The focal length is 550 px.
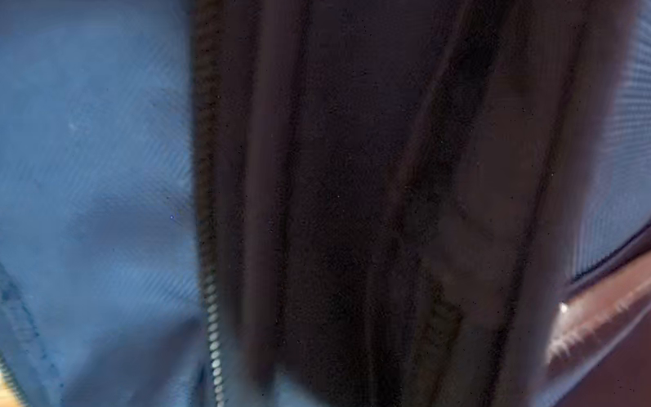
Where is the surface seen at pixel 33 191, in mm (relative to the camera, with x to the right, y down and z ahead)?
(-58, -3, 129)

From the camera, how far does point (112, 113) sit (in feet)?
0.381

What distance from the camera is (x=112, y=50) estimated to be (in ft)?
0.352

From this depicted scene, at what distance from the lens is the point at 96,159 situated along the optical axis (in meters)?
0.124

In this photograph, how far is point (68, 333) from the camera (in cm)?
16.3

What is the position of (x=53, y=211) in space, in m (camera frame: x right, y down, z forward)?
(-0.056, 0.000, 0.133)

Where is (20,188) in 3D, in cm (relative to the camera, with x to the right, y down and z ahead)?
(-6.0, -0.4, 12.8)

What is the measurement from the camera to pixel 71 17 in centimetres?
10.3

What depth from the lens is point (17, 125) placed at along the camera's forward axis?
0.385 feet

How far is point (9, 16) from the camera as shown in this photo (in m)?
0.103

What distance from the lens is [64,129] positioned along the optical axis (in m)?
0.118

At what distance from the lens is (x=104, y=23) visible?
104mm
